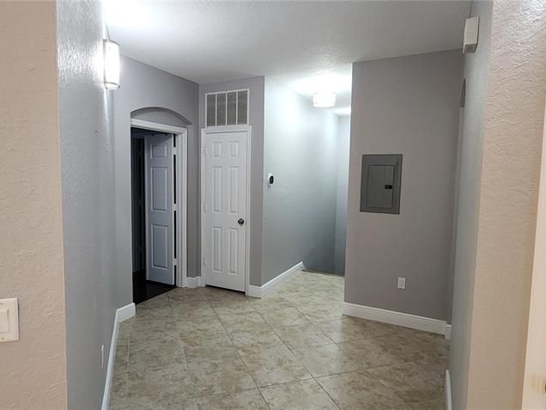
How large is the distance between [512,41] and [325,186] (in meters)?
5.19

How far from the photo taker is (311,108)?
547 cm

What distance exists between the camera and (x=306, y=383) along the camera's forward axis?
2.57 metres

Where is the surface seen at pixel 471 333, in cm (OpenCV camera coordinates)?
(71, 47, 136)

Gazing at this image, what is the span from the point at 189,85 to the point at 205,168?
1027 millimetres

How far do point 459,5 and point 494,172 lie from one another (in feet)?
5.83

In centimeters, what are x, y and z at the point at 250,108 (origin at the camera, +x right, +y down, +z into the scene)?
(-28, -114, 417)

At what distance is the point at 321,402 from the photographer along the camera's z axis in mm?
2366

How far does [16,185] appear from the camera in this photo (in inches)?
33.6

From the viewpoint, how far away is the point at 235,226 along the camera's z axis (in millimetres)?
4357

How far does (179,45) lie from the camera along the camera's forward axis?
3.07 metres

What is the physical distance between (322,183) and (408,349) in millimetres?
3446

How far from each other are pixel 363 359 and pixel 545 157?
2.27 m

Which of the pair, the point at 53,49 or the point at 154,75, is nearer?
the point at 53,49

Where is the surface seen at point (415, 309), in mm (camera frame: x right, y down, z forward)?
(1356, 1006, 3574)

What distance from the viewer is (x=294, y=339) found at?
324 centimetres

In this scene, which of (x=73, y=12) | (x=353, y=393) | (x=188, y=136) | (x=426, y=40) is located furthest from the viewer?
(x=188, y=136)

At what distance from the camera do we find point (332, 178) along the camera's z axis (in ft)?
22.1

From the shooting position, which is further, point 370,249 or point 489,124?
point 370,249

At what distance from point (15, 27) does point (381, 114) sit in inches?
128

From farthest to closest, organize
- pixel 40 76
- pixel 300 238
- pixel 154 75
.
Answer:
pixel 300 238 → pixel 154 75 → pixel 40 76

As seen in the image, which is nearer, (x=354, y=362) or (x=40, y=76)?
(x=40, y=76)

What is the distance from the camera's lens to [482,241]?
4.31 feet
